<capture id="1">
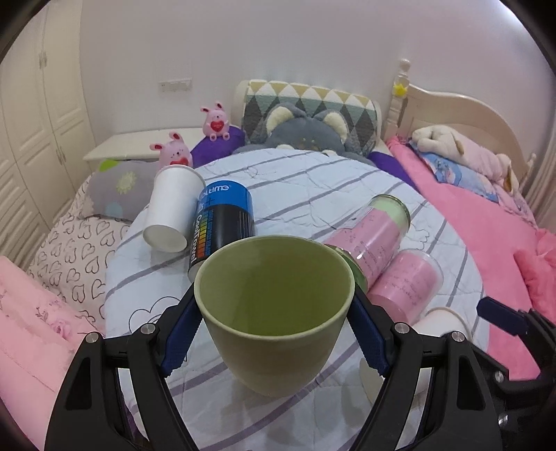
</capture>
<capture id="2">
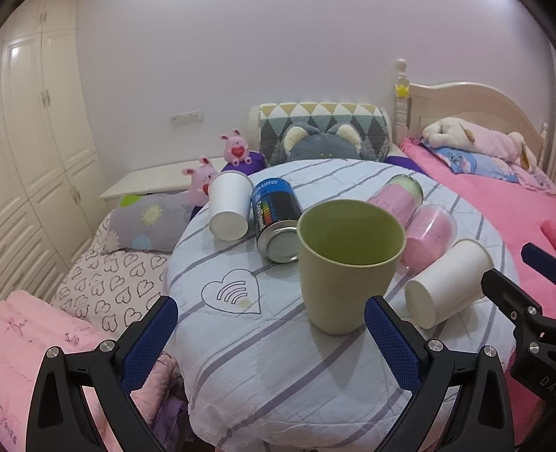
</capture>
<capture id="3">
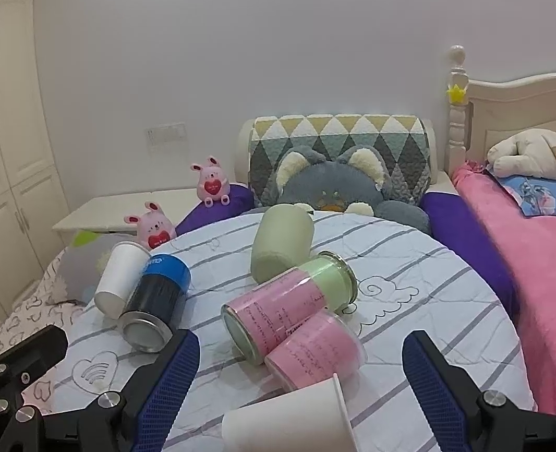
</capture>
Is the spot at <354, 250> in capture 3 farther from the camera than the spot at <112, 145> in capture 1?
No

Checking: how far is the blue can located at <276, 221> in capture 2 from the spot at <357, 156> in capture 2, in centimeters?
85.8 centimeters

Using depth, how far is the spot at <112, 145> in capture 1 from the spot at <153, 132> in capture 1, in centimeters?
31.9 centimeters

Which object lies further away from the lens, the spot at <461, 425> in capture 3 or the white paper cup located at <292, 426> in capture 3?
The white paper cup located at <292, 426> in capture 3

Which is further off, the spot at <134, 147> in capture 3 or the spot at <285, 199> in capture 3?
The spot at <134, 147> in capture 3

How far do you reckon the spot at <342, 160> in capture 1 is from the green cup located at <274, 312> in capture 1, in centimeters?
39.0 centimeters

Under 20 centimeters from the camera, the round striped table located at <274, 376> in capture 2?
Yes

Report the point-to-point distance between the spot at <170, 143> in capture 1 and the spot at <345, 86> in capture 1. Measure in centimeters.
95.8 centimeters

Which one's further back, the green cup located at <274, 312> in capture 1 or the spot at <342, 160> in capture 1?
The spot at <342, 160> in capture 1

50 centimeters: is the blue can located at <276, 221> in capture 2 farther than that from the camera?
No

